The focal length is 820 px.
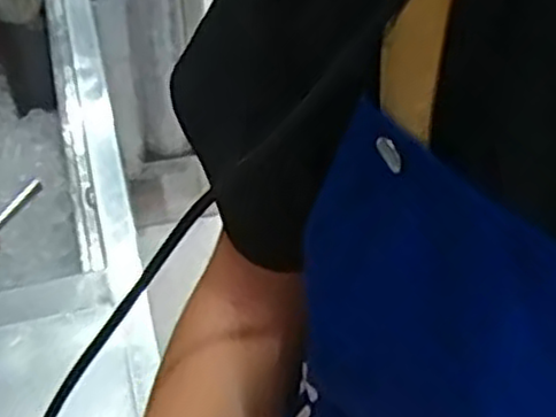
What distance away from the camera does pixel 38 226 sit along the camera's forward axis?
108.4cm

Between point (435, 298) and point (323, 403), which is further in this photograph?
point (323, 403)

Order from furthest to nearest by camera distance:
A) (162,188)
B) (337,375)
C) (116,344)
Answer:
(162,188), (116,344), (337,375)

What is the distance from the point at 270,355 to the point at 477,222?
186 mm

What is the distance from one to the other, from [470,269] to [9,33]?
1.04m

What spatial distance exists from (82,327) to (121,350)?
4.2 cm

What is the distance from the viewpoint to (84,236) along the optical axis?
0.83m

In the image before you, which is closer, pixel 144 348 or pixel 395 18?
pixel 395 18

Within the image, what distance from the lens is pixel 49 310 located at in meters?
0.72

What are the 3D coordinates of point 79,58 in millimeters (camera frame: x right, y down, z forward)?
(-244, -185, 1001)

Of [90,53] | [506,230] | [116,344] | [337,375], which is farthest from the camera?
[90,53]

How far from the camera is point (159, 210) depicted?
1700 mm

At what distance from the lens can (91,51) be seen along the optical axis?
39.72 inches

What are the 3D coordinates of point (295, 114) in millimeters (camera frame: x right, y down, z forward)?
(7, -35, 307)

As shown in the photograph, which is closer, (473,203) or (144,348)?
(473,203)

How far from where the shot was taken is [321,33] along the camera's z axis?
1.009 ft

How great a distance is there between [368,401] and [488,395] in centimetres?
9.1

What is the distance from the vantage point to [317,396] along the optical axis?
1.381ft

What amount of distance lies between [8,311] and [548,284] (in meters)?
0.56

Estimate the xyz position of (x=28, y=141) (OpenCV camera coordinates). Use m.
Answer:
(-0.351, -0.094, 1.144)

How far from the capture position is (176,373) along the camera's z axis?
0.43 m

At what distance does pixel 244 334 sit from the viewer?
1.425 ft

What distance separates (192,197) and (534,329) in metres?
1.48
